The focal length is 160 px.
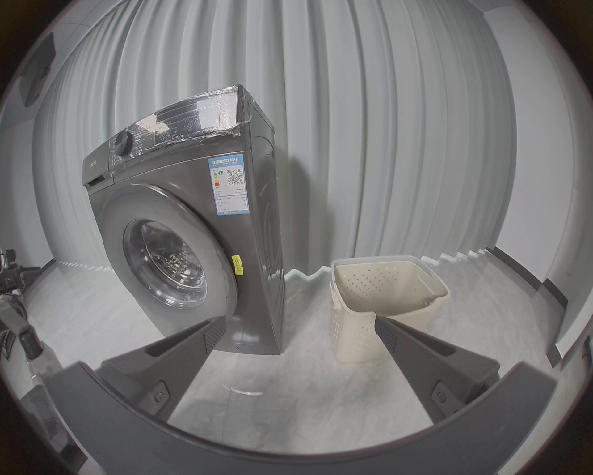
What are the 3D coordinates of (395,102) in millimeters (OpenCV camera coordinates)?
(517, -704, 598)

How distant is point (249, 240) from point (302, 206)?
570 mm

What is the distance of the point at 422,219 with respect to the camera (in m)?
0.90

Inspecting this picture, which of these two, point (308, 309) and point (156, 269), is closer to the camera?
point (156, 269)

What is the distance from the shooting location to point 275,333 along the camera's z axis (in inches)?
18.98

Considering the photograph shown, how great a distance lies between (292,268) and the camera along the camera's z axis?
1053 millimetres

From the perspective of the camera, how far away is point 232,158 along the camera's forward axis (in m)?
0.25

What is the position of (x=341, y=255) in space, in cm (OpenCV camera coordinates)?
(28.5, 11.6, 101.3)

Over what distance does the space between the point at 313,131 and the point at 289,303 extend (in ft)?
2.90

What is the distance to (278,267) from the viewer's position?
0.62 meters

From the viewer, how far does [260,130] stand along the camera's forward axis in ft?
1.05

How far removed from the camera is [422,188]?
809 mm

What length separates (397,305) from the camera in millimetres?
652

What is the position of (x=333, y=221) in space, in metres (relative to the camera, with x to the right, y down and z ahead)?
(0.211, -0.092, 0.925)

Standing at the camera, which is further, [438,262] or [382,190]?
[438,262]

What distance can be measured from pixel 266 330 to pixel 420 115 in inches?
48.89

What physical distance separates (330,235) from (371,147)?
0.55 meters

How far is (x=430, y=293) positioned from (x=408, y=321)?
169 mm

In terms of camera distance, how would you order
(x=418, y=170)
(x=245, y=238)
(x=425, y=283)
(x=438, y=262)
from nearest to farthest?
1. (x=245, y=238)
2. (x=425, y=283)
3. (x=418, y=170)
4. (x=438, y=262)

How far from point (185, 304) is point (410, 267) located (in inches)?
33.68

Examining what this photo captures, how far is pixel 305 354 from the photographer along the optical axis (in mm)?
575

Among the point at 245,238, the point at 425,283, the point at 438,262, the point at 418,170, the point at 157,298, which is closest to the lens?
the point at 245,238
